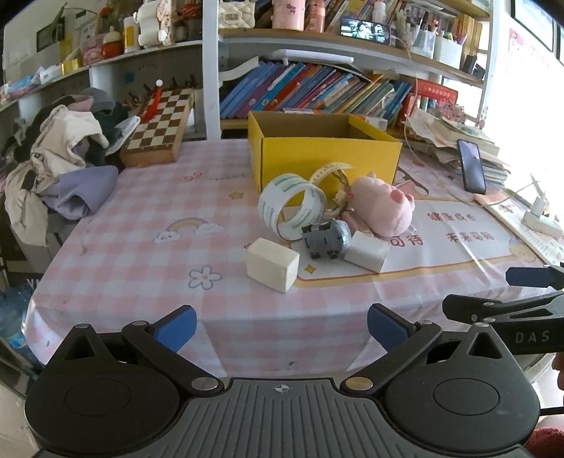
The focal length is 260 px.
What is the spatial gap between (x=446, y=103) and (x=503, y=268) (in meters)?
0.737

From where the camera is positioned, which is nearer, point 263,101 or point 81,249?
point 81,249

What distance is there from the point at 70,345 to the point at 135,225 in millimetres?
357

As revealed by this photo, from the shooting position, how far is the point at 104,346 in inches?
2.65

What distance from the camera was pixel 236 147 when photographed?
649mm

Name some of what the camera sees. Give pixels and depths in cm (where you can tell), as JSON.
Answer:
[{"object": "cream block", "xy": [273, 264], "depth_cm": 27.2}, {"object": "small grey toy", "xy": [326, 239], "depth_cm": 30.8}, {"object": "clear tape roll", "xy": [292, 207]}, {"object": "open yellow box", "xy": [327, 154], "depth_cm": 38.2}, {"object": "power strip", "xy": [539, 222]}, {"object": "chessboard box", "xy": [158, 127], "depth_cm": 56.7}]

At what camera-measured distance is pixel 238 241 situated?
35.7cm

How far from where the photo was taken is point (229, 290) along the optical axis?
11.39 inches

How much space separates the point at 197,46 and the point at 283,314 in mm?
841

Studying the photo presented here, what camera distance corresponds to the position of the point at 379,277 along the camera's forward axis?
0.315 metres

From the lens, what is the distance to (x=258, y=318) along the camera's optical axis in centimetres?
26.5

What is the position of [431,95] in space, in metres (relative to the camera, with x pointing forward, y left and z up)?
(0.752, -0.555, 0.552)

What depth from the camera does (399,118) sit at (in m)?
0.794

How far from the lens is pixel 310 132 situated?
0.559m

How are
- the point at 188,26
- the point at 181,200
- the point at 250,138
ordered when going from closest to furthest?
1. the point at 181,200
2. the point at 250,138
3. the point at 188,26

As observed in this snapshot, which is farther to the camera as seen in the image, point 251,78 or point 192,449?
point 251,78

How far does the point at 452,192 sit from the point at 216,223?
21.32 inches

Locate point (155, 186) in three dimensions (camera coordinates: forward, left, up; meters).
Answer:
(0.476, 0.255, 0.113)
